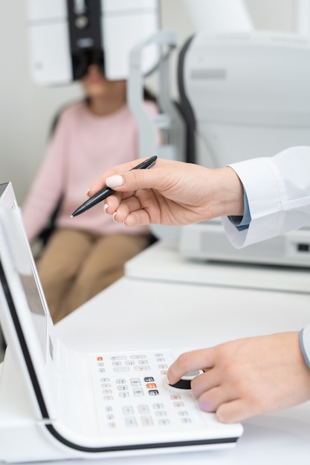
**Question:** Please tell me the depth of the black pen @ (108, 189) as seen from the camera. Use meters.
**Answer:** From the lens, the black pen @ (108, 189) is about 1.23 m away.

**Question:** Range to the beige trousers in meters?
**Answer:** From where the picture was taken, the beige trousers is about 2.34 m away.

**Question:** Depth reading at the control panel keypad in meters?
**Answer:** The estimated depth of the control panel keypad from the camera is 1.11 m.

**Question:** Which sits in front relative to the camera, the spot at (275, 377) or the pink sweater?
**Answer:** Comparing how far the spot at (275, 377) and the pink sweater are from the camera, the nearer is the spot at (275, 377).

